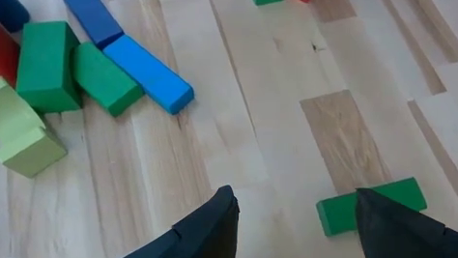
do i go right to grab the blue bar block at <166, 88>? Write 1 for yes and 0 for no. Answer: 0
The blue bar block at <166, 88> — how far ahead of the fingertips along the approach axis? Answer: 14.1 centimeters
